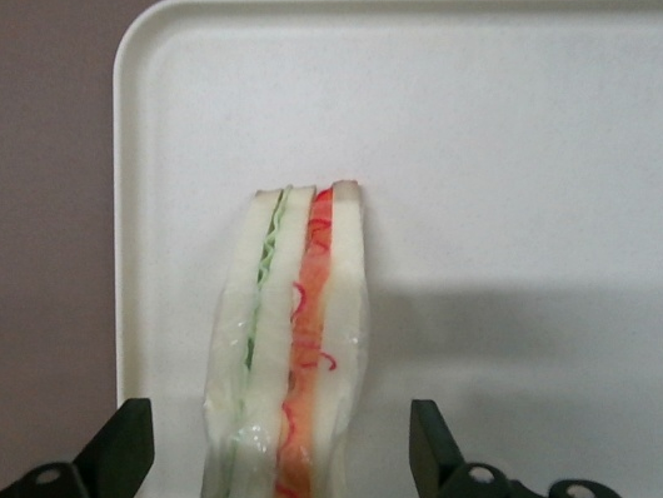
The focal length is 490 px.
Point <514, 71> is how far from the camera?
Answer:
Point <514, 71> has a depth from the camera of 0.207 meters.
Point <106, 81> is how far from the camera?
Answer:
Point <106, 81> has a depth from the camera of 0.223 meters.
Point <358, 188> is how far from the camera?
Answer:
Point <358, 188> has a depth from the camera of 0.209 meters.
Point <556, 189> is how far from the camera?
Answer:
Point <556, 189> has a depth from the camera of 0.209 meters.
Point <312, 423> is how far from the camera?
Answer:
Point <312, 423> has a depth from the camera of 0.140 meters.
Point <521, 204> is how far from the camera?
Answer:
Point <521, 204> has a depth from the camera of 0.211 meters.
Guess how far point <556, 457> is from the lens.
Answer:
In camera coordinates, point <556, 457> has a depth of 0.217 meters.
